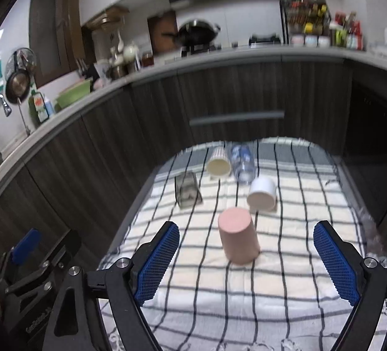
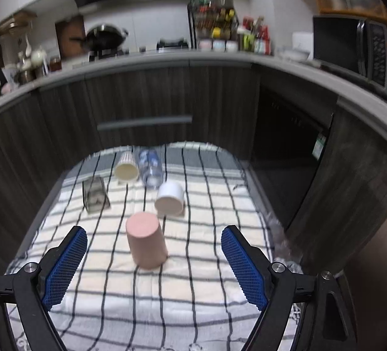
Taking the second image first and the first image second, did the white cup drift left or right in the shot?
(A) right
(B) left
A

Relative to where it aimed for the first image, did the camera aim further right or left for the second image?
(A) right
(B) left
A

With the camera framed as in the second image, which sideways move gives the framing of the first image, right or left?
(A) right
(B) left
B

